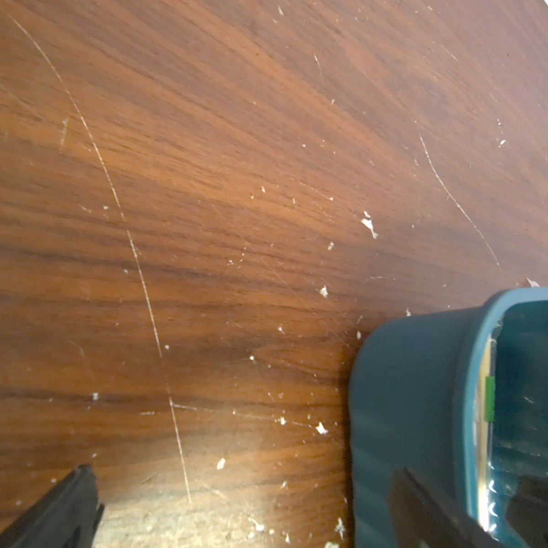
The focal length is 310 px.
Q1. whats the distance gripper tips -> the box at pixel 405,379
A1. 7.7 cm

